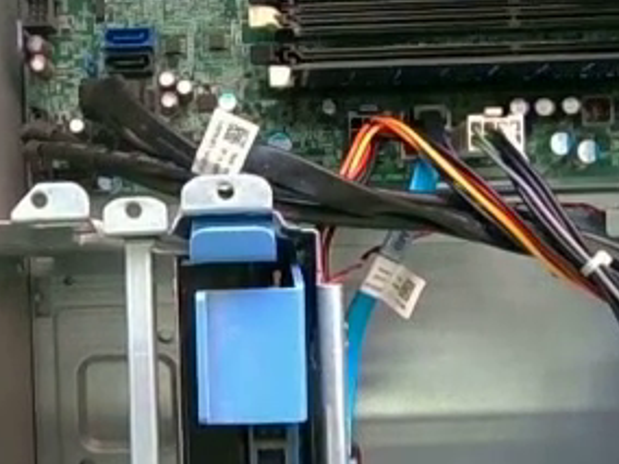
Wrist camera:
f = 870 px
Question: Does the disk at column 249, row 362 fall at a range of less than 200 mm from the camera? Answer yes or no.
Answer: Yes.

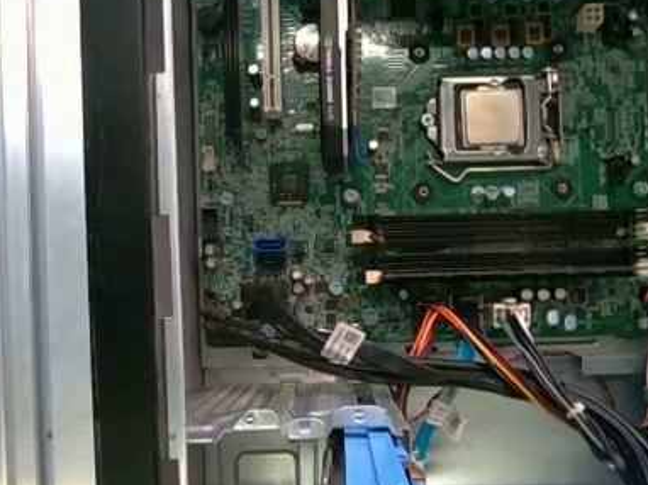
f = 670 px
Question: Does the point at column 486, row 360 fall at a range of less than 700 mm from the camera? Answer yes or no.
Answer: Yes.

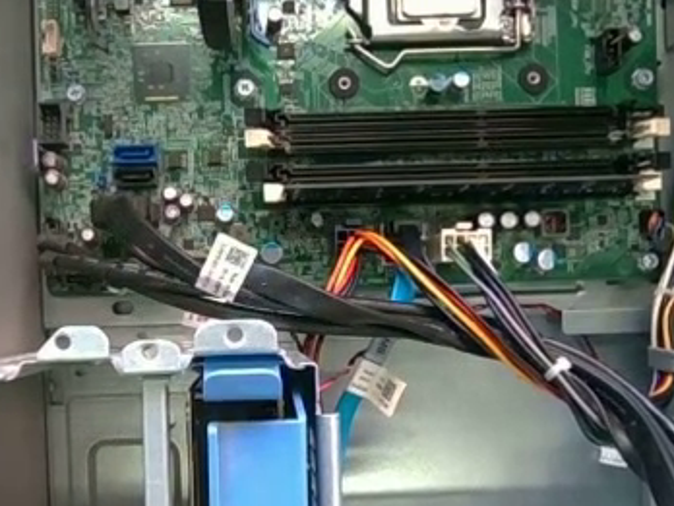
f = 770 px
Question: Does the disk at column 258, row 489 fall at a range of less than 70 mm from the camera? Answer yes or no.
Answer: No.

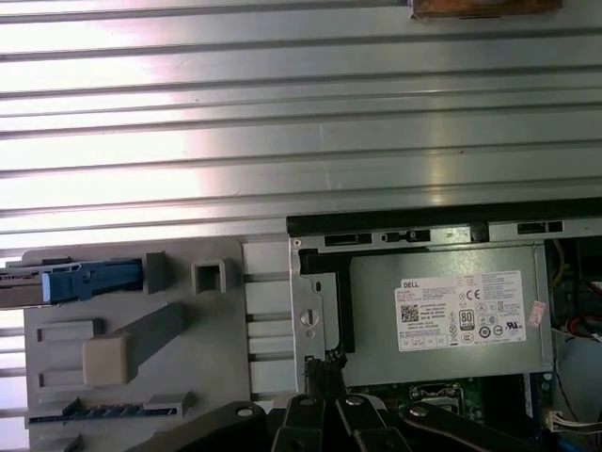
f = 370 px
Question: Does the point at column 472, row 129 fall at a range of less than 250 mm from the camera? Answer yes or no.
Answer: No.

